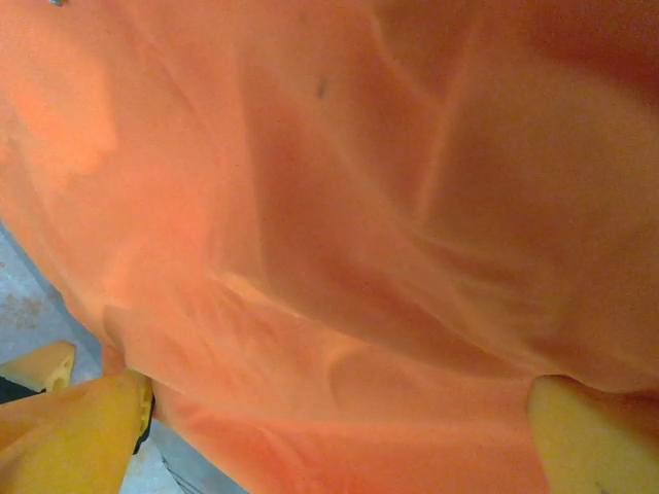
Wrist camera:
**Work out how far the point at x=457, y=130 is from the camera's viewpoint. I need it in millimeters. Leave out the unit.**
77

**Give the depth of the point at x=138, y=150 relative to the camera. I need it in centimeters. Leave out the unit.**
15.5

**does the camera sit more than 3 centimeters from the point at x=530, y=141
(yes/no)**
Yes

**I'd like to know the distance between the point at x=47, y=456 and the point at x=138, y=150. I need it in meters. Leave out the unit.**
0.118

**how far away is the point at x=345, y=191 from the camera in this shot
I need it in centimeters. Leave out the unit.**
10.5

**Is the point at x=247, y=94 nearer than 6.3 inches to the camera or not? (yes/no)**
Yes

